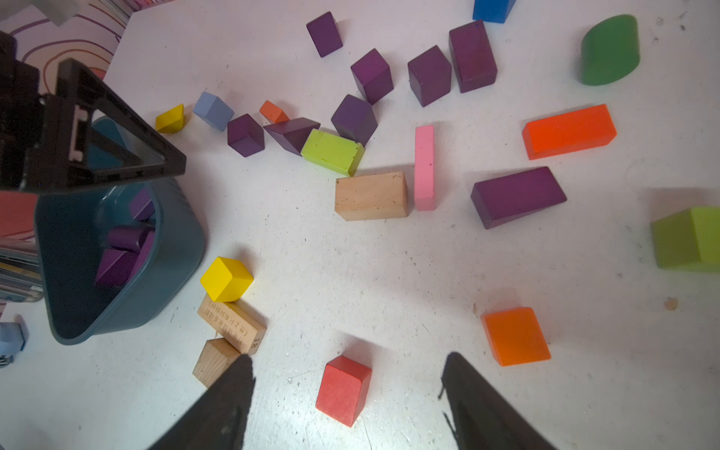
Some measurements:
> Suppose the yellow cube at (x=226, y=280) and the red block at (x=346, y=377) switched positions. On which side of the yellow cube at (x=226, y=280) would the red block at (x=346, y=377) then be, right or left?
Left
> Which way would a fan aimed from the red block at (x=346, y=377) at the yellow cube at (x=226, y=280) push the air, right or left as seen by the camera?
Left
